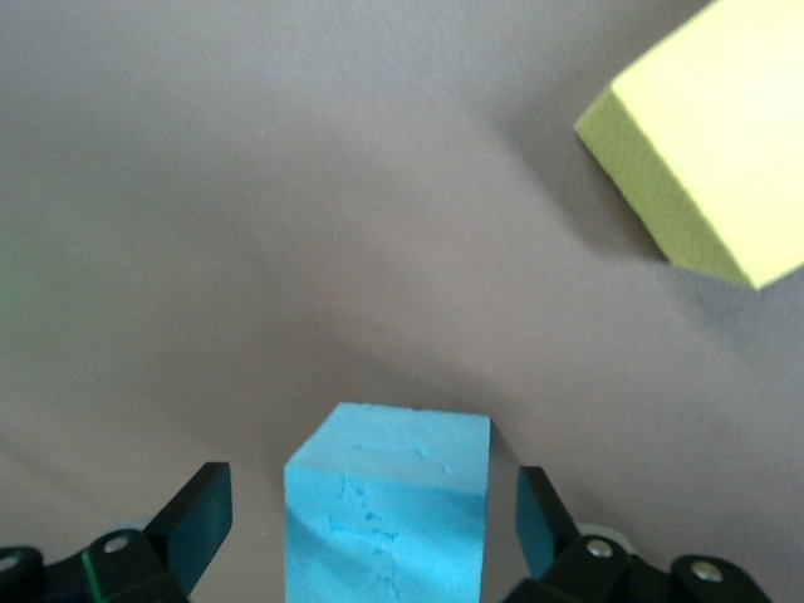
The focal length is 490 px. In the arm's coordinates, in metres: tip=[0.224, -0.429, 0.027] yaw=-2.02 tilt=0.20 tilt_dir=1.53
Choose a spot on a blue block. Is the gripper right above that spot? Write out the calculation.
Blue block: pixel (386, 486)
Going straight down, the gripper lands at: (375, 490)
Offset right in the picture ~ 0.009 m
Offset up in the picture ~ 0.014 m
Picture right, in the arm's axes = (cos(yaw), sin(yaw)) = (cos(-2.02), sin(-2.02)) = (-0.434, -0.901)
Picture up, in the arm's axes = (-sin(yaw), cos(yaw)) = (0.901, -0.434)
Move = offset right * picture right + offset up * picture up = 0.009 * (-0.434, -0.901) + 0.014 * (0.901, -0.434) = (0.009, -0.014) m
New position = tip + move = (0.224, -0.429) + (0.009, -0.014) = (0.233, -0.443) m
Length of the move = sqrt(0.009**2 + (-0.014)**2) = 0.017 m
Lined up (within 0.02 m)? 0.017 < 0.02, so yes
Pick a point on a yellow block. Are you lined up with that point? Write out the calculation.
Yellow block: pixel (696, 131)
Going straight down, the gripper lands at: (375, 490)
Offset right in the picture ~ 0.084 m
Offset up in the picture ~ 0.108 m
Picture right, in the arm's axes = (cos(yaw), sin(yaw)) = (cos(-2.02), sin(-2.02)) = (-0.434, -0.901)
Picture up, in the arm's axes = (-sin(yaw), cos(yaw)) = (0.901, -0.434)
Move = offset right * picture right + offset up * picture up = 0.084 * (-0.434, -0.901) + 0.108 * (0.901, -0.434) = (0.061, -0.123) m
New position = tip + move = (0.224, -0.429) + (0.061, -0.123) = (0.285, -0.552) m
Length of the move = sqrt(0.061**2 + (-0.123)**2) = 0.137 m
Lined up (within 0.02 m)? 0.137 >= 0.02, so no
